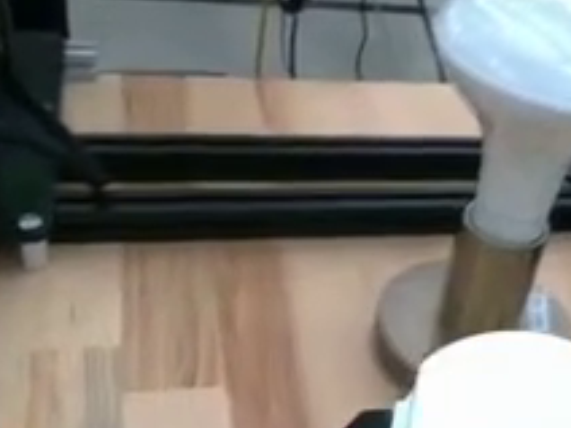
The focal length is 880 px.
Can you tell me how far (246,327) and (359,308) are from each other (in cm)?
5.8

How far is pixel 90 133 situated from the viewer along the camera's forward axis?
0.518m

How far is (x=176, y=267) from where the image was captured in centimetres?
45.8

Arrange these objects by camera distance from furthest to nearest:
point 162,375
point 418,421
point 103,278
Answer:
point 103,278
point 162,375
point 418,421

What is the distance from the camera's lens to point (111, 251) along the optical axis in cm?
46.4

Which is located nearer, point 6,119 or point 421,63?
point 6,119

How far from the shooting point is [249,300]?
1.444 feet

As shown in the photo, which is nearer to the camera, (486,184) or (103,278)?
(486,184)

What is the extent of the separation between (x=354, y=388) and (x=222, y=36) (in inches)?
94.88

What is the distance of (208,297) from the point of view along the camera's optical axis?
44.0 centimetres

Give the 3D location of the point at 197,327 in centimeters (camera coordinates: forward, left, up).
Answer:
(42.3, 4.0, -5.4)

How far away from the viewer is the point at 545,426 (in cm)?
8.5

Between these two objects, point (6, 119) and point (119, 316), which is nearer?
point (119, 316)

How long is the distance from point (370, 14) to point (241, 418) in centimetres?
267.2

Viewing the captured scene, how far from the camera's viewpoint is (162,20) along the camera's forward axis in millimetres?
2766

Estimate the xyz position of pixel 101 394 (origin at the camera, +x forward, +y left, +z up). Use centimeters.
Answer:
(38.5, 7.7, -7.8)

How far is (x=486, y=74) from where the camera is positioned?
30.9 cm

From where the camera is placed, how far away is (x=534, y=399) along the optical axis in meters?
0.088

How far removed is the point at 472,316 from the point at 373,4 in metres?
2.712

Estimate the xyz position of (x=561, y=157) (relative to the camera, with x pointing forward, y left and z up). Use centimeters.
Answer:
(33.0, -10.6, 2.2)

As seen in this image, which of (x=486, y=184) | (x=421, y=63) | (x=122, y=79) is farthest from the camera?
(x=421, y=63)

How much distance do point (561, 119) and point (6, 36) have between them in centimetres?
25.5

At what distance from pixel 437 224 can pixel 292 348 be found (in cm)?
12.8
